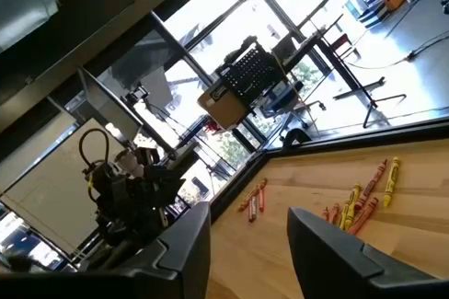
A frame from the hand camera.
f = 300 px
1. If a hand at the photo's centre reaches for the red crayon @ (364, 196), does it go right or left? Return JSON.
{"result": "right"}
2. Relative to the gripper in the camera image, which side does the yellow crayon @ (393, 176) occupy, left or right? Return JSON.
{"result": "right"}
